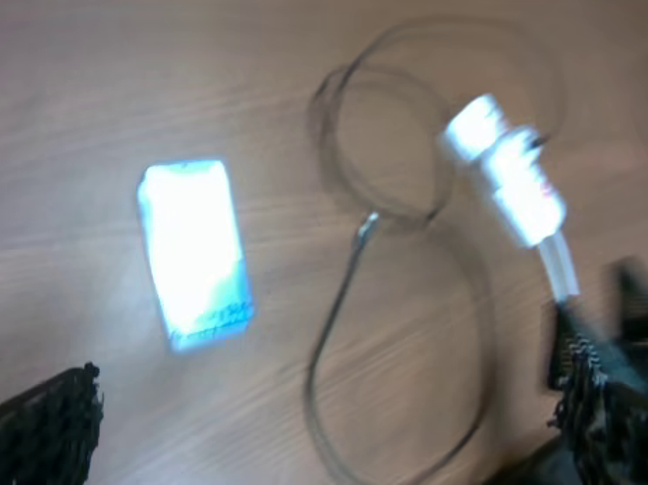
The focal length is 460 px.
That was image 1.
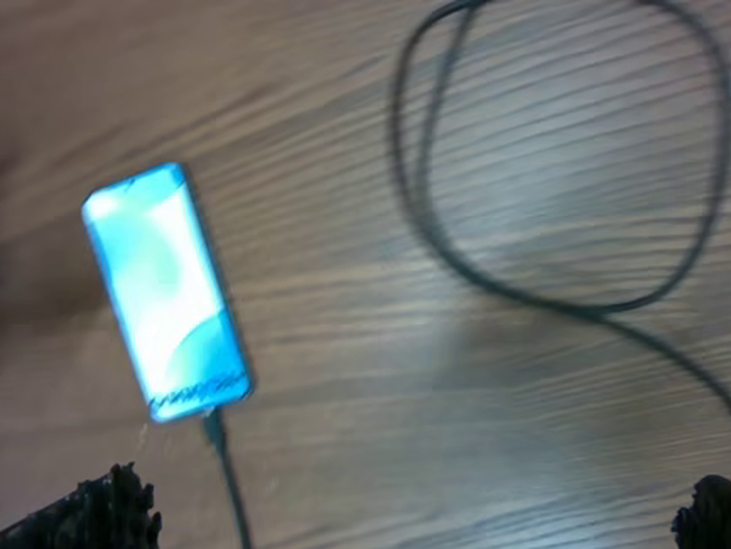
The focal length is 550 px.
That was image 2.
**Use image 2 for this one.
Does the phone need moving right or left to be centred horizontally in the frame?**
right

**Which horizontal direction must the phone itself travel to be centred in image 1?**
right

